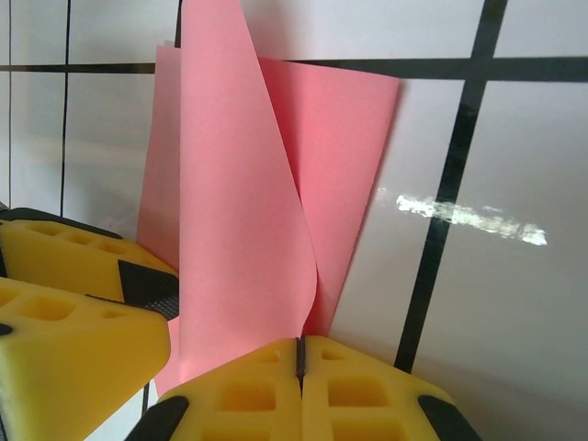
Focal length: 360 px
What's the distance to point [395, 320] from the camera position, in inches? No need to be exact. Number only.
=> 3
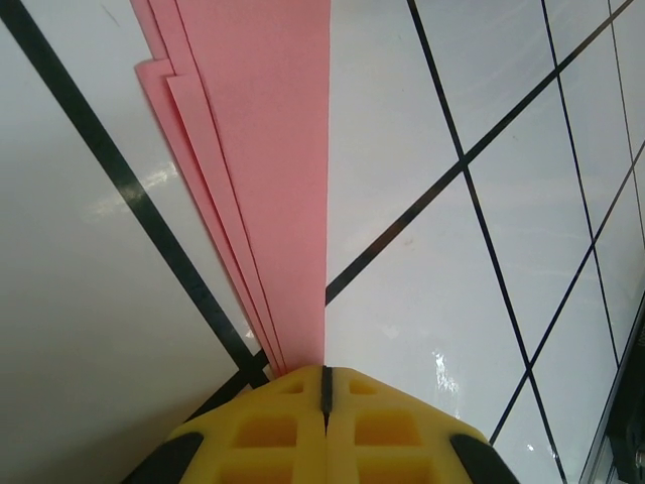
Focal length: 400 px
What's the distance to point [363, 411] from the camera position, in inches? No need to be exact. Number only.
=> 3
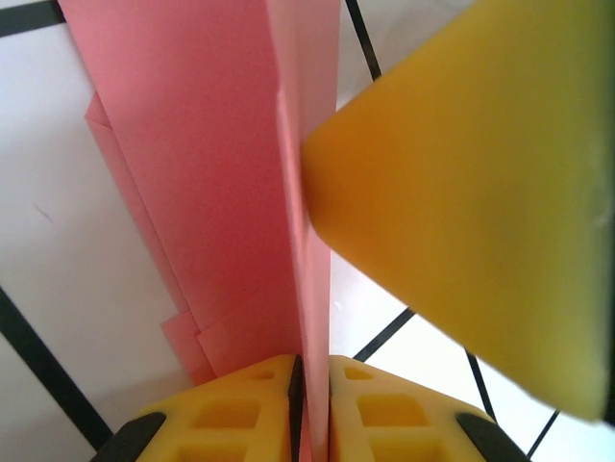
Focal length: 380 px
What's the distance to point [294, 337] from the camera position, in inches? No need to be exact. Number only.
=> 4
